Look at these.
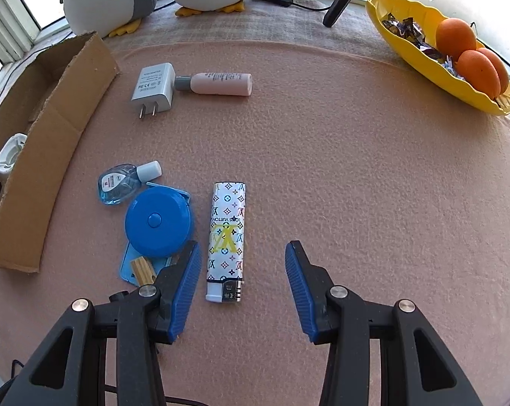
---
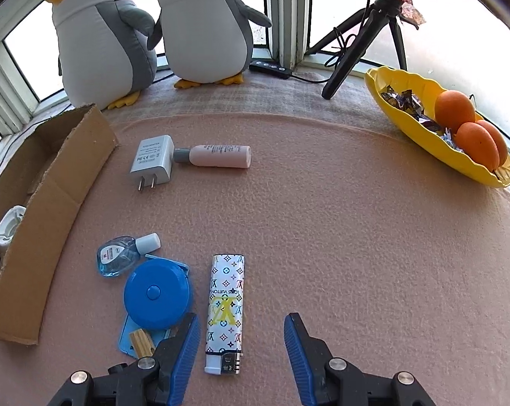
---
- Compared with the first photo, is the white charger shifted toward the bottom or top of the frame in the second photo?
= bottom
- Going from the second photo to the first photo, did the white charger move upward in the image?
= yes
